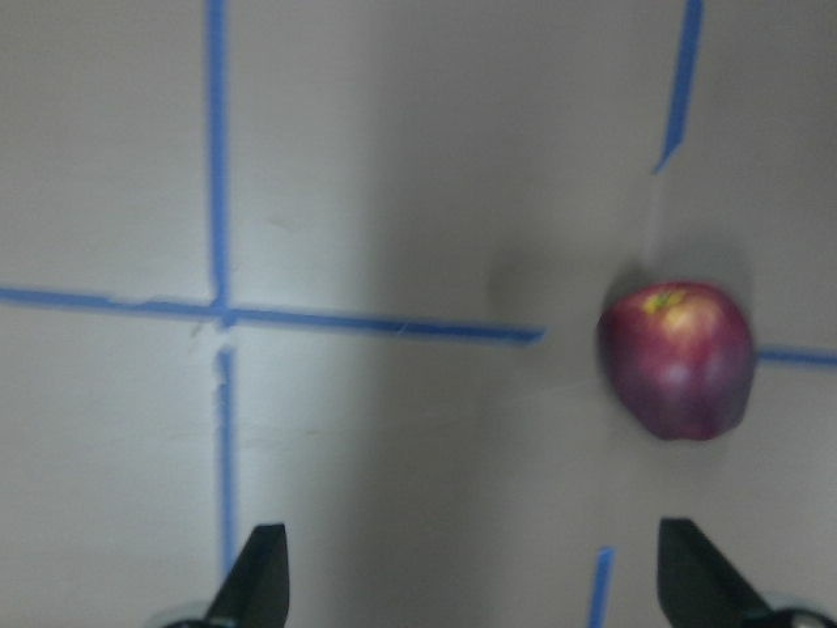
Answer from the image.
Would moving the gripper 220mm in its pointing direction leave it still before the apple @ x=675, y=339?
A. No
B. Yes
A.
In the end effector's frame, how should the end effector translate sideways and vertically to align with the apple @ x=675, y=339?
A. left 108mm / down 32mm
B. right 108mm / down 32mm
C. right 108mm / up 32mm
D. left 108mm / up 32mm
C.
